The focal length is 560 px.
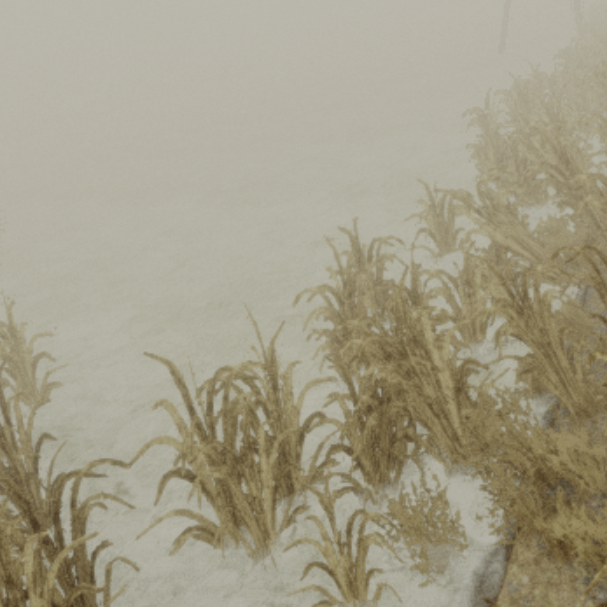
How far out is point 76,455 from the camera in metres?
7.07

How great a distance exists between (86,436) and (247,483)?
3.68 meters

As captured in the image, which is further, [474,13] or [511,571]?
[474,13]

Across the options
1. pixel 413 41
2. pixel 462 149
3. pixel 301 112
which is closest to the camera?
pixel 462 149

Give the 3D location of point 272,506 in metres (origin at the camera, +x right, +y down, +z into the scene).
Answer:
(-0.23, 1.50, 4.64)

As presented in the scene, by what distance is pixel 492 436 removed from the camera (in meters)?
4.57

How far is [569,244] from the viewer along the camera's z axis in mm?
6275

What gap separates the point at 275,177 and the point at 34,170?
23.7 m

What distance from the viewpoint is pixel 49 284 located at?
13.4 meters

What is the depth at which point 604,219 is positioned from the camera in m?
6.50

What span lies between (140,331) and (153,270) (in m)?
3.23

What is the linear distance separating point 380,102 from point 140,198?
11822 mm

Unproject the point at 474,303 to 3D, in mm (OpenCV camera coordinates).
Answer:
(1888, -36, 6129)

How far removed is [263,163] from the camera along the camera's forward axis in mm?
20169

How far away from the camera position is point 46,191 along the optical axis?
2645 cm

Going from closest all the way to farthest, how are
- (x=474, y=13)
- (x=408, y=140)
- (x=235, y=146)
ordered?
(x=408, y=140) < (x=235, y=146) < (x=474, y=13)

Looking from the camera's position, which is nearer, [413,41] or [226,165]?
[226,165]

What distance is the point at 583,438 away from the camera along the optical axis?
4.00 meters

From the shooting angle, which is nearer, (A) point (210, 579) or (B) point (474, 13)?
(A) point (210, 579)

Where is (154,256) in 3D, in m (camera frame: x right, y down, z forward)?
(-3.59, -1.25, 13.82)
